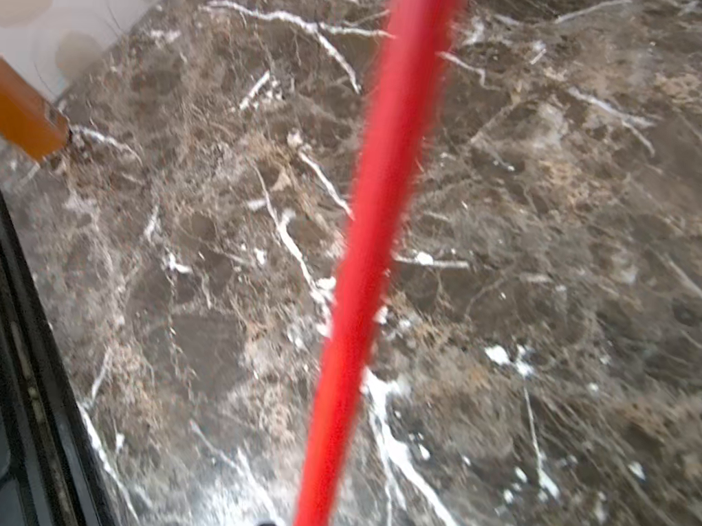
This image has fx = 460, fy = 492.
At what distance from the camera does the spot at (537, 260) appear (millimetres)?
Maybe 255 millimetres.

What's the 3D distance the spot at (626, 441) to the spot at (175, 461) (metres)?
That's roughly 0.226 metres.

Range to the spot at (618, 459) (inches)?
Depth: 8.2 inches.

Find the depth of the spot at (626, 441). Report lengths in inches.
8.2 inches, roughly.

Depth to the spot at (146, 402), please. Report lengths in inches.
Somewhere near 11.0 inches.

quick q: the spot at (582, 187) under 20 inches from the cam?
Yes.

